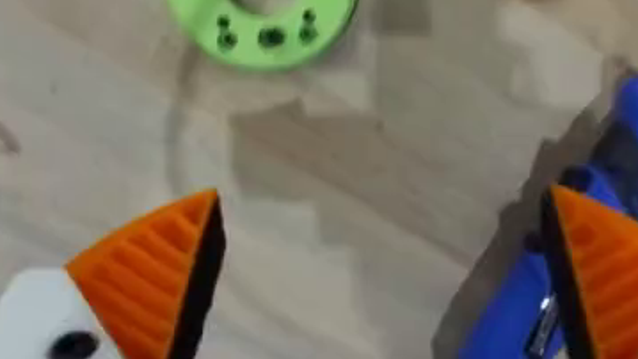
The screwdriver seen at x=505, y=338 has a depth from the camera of 13 in.
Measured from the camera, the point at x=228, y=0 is 12 in away.
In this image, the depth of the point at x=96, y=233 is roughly 14 in.
